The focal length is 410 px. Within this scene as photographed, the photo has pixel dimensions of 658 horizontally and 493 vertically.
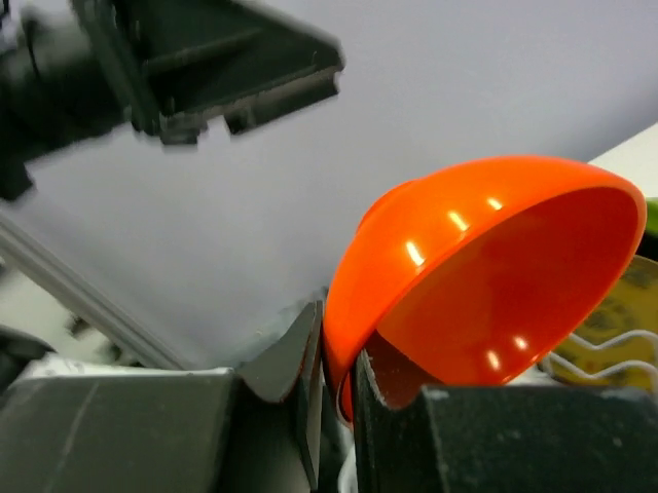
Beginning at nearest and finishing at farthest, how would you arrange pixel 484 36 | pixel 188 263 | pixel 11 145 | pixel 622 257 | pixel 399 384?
pixel 399 384, pixel 622 257, pixel 11 145, pixel 484 36, pixel 188 263

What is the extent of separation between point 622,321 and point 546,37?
0.405 meters

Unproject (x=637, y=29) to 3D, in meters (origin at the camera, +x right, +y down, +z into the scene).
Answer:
(0.406, -0.302, 0.540)

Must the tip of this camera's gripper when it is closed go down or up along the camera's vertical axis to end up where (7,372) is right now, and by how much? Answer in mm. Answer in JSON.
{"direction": "down", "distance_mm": 98}

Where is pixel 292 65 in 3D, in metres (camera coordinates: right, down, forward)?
(-0.018, -0.076, 0.163)

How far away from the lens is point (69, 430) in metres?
0.031

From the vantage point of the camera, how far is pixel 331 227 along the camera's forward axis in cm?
63.2

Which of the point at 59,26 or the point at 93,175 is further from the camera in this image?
the point at 93,175

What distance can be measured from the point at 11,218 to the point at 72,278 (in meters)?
0.112

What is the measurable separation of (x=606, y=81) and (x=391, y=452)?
2.288ft

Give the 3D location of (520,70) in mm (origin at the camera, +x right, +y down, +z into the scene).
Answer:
(250, -249, 546)

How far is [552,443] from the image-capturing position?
3.1 cm

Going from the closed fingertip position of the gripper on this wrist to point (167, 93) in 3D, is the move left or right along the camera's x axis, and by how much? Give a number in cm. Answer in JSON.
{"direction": "left", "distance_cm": 6.4}

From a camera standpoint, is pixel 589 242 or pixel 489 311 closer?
pixel 589 242

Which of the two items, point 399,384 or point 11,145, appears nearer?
point 399,384

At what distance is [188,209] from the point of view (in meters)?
0.579

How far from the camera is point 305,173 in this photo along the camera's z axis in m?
0.578

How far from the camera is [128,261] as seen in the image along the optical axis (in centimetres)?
61.0

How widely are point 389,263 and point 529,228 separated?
0.267ft

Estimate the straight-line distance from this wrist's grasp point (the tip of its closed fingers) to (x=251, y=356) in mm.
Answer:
571

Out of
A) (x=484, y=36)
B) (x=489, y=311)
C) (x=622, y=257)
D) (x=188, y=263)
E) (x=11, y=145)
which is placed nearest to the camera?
(x=622, y=257)

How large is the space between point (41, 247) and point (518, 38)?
0.707m

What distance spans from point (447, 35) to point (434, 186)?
497mm

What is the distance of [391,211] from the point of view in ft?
0.340

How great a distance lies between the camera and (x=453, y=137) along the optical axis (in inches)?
22.91

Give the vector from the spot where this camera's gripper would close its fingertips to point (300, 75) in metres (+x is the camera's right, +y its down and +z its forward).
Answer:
(-0.014, -0.091, 0.016)

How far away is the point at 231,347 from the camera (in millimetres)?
726
